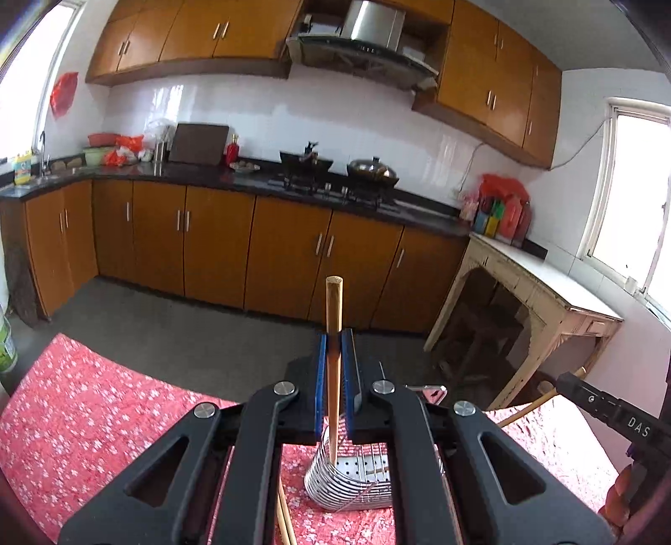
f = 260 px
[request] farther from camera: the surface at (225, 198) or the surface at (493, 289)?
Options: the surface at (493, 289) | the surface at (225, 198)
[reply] the surface at (493, 289)
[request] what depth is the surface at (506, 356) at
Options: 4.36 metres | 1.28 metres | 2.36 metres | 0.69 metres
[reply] 1.28 metres
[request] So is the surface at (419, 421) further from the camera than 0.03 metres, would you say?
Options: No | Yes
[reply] Yes
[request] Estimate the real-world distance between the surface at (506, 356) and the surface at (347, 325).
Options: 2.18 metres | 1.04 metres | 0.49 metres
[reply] 1.04 metres
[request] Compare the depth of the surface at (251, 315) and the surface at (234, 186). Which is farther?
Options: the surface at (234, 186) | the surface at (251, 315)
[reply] the surface at (251, 315)
